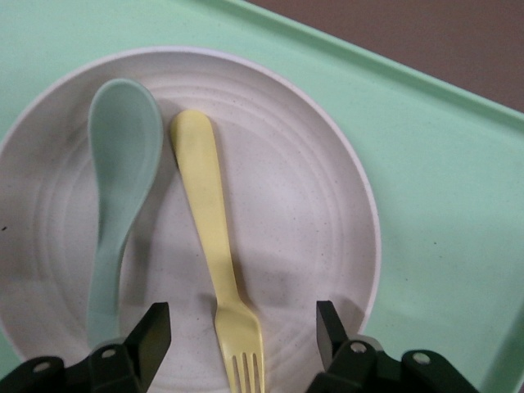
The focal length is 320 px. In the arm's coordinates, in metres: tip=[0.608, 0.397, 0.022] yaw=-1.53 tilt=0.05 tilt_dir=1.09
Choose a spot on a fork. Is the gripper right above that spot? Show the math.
Fork: at (237, 327)
Where the gripper would land: (245, 302)
Offset right in the picture ≈ -0.005 m
Offset up in the picture ≈ -0.014 m
Picture right, in the arm's axes = (cos(yaw), sin(yaw)) = (cos(-1.53), sin(-1.53)) = (0.041, -0.999)
Picture up, in the arm's axes = (-sin(yaw), cos(yaw)) = (0.999, 0.041)
Move = offset right × picture right + offset up × picture up = -0.005 × (0.041, -0.999) + (-0.014) × (0.999, 0.041) = (-0.014, 0.004) m
Target = tip + move = (0.608, 0.397) + (-0.014, 0.004) = (0.594, 0.401) m
Distance to move = √((-0.014)² + 0.004²) = 0.015 m
Lined up (within 0.02 m)? 0.015 < 0.02, so yes
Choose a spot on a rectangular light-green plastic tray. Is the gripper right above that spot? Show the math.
Rectangular light-green plastic tray: at (439, 149)
Where the gripper would land: (245, 302)
Offset right in the picture ≈ 0.107 m
Offset up in the picture ≈ 0.084 m
Picture right, in the arm's axes = (cos(yaw), sin(yaw)) = (cos(-1.53), sin(-1.53)) = (0.041, -0.999)
Picture up, in the arm's axes = (-sin(yaw), cos(yaw)) = (0.999, 0.041)
Move = offset right × picture right + offset up × picture up = 0.107 × (0.041, -0.999) + 0.084 × (0.999, 0.041) = (0.088, -0.103) m
Target = tip + move = (0.608, 0.397) + (0.088, -0.103) = (0.696, 0.294) m
Distance to move = √(0.088² + (-0.103)²) = 0.135 m
Lined up (within 0.02 m)? 0.135 ≥ 0.02, so no
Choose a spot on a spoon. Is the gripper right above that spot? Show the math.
Spoon: at (124, 123)
Where the gripper would land: (245, 302)
Offset right in the picture ≈ -0.057 m
Offset up in the picture ≈ 0.098 m
Picture right, in the arm's axes = (cos(yaw), sin(yaw)) = (cos(-1.53), sin(-1.53)) = (0.041, -0.999)
Picture up, in the arm's axes = (-sin(yaw), cos(yaw)) = (0.999, 0.041)
Move = offset right × picture right + offset up × picture up = -0.057 × (0.041, -0.999) + 0.098 × (0.999, 0.041) = (0.096, 0.061) m
Target = tip + move = (0.608, 0.397) + (0.096, 0.061) = (0.704, 0.458) m
Distance to move = √(0.096² + 0.061²) = 0.114 m
Lined up (within 0.02 m)? 0.114 ≥ 0.02, so no
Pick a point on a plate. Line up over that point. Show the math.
Plate: at (303, 217)
Where the gripper would land: (245, 302)
Offset right in the picture ≈ 0.033 m
Offset up in the picture ≈ 0.047 m
Picture right, in the arm's axes = (cos(yaw), sin(yaw)) = (cos(-1.53), sin(-1.53)) = (0.041, -0.999)
Picture up, in the arm's axes = (-sin(yaw), cos(yaw)) = (0.999, 0.041)
Move = offset right × picture right + offset up × picture up = 0.033 × (0.041, -0.999) + 0.047 × (0.999, 0.041) = (0.048, -0.031) m
Target = tip + move = (0.608, 0.397) + (0.048, -0.031) = (0.656, 0.366) m
Distance to move = √(0.048² + (-0.031)²) = 0.057 m
Lined up before the move (within 0.02 m)? 0.057 ≥ 0.02, so no
